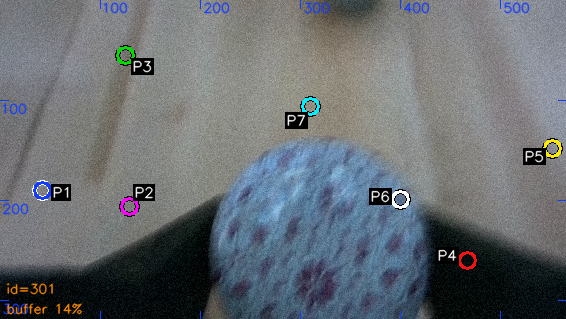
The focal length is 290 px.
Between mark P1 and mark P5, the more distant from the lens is mark P5.
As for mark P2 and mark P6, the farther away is mark P2.
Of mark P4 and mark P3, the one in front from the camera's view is mark P4.
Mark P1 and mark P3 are 102mm apart.
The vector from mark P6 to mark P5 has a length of 188mm.
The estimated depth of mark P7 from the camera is 194mm.
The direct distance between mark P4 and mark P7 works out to 142mm.
